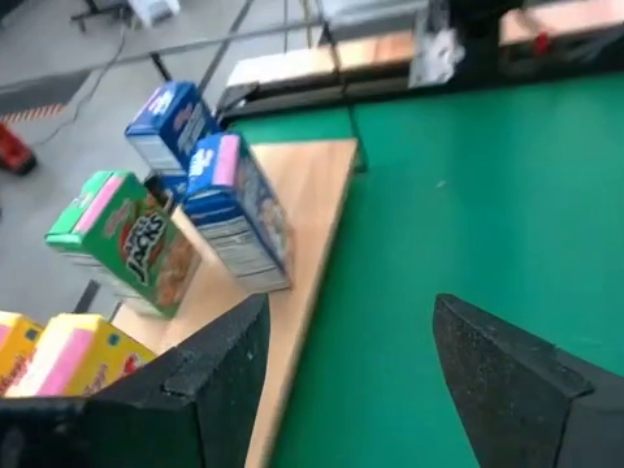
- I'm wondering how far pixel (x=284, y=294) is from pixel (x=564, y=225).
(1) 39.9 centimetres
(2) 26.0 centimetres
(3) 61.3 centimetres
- 2
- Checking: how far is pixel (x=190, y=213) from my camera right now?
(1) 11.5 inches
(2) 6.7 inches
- 1
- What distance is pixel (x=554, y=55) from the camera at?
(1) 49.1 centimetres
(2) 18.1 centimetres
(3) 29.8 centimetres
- 1
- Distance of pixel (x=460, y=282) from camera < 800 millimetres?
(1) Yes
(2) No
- 1
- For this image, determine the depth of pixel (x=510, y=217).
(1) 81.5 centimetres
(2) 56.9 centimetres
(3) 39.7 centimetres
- 3
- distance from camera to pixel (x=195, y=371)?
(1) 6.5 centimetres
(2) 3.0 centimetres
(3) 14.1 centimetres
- 1
